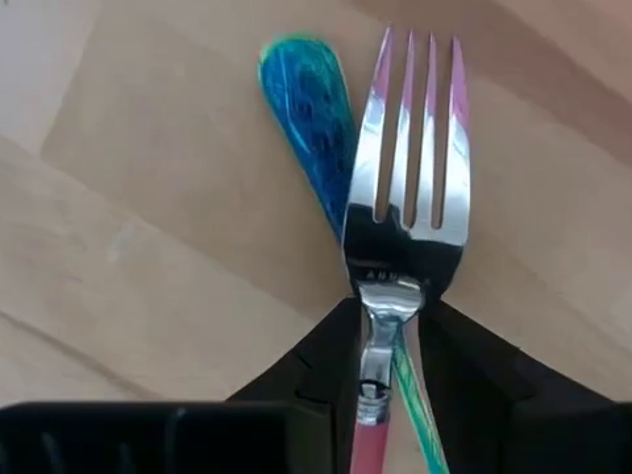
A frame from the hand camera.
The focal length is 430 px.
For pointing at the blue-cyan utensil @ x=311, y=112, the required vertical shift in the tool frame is up.
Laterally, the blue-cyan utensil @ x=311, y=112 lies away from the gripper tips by 2.1 centimetres to the left.
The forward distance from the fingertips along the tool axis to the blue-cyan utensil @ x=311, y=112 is 0.8 centimetres.
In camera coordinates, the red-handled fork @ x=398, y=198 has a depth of 9.9 centimetres.
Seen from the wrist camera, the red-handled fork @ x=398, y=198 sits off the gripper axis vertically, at 3.0 centimetres up.
